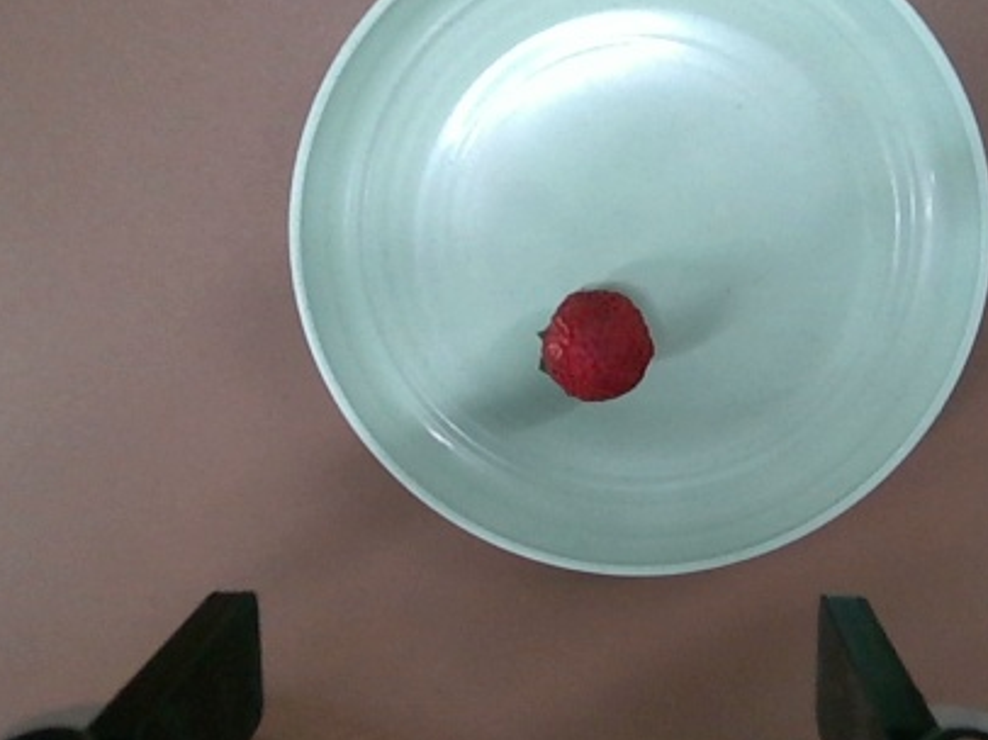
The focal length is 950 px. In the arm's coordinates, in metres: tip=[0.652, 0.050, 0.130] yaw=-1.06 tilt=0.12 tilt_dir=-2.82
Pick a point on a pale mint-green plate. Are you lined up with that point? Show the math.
Pale mint-green plate: pixel (655, 91)
Where the gripper would land: (573, 401)
Offset right in the picture ≈ 0.026 m
Offset up in the picture ≈ 0.085 m
Picture right, in the arm's axes = (cos(yaw), sin(yaw)) = (cos(-1.06), sin(-1.06)) = (0.489, -0.872)
Picture up, in the arm's axes = (-sin(yaw), cos(yaw)) = (0.872, 0.489)
Move = offset right · picture right + offset up · picture up = 0.026 · (0.489, -0.872) + 0.085 · (0.872, 0.489) = (0.087, 0.019) m
New position = tip + move = (0.652, 0.050) + (0.087, 0.019) = (0.739, 0.069) m
Distance to move = √(0.087² + 0.019²) = 0.089 m
Lined up (within 0.02 m)? 0.089 ≥ 0.02, so no
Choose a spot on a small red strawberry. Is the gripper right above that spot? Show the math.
Small red strawberry: pixel (597, 346)
Where the gripper would land: (573, 401)
Offset right in the picture ≈ 0.008 m
Offset up in the picture ≈ 0.016 m
Picture right, in the arm's axes = (cos(yaw), sin(yaw)) = (cos(-1.06), sin(-1.06)) = (0.489, -0.872)
Picture up, in the arm's axes = (-sin(yaw), cos(yaw)) = (0.872, 0.489)
Move = offset right · picture right + offset up · picture up = 0.008 · (0.489, -0.872) + 0.016 · (0.872, 0.489) = (0.018, 0.001) m
New position = tip + move = (0.652, 0.050) + (0.018, 0.001) = (0.670, 0.051) m
Distance to move = √(0.018² + 0.001²) = 0.018 m
Lined up (within 0.02 m)? 0.018 < 0.02, so yes
